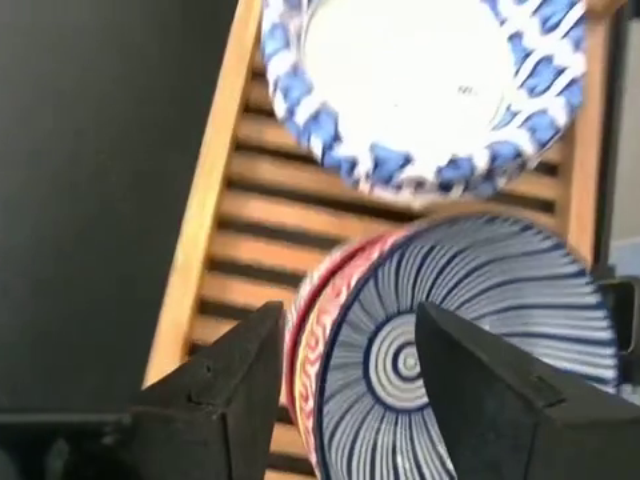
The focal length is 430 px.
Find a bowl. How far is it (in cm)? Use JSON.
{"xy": [428, 87], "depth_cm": 27.0}
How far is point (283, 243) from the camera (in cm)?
28.1
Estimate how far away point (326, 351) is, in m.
0.142
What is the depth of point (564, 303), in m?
0.161
